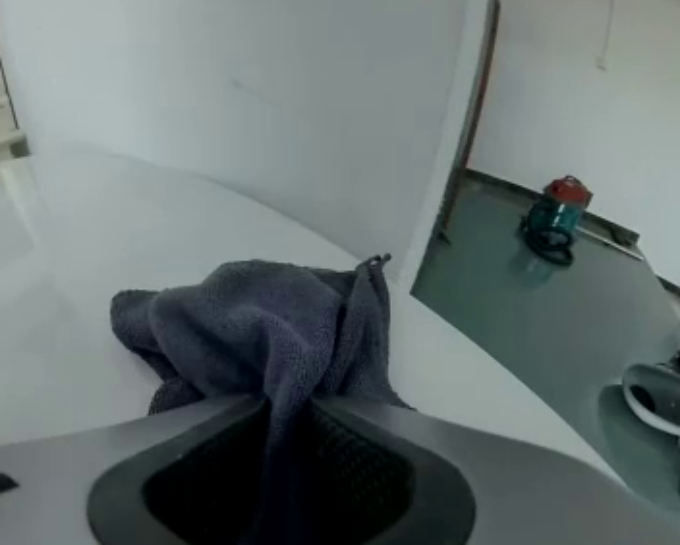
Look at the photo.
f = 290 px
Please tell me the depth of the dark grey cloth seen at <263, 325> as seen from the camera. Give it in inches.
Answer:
I'd say 4.4 in.
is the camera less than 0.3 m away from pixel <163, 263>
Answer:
Yes.
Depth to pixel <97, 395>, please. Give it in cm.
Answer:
It's about 10.8 cm away.
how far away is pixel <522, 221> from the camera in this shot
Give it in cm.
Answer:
Its depth is about 215.3 cm.
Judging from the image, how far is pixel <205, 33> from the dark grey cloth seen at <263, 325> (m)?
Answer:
About 0.272 m apart.
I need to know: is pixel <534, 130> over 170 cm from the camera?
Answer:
Yes.
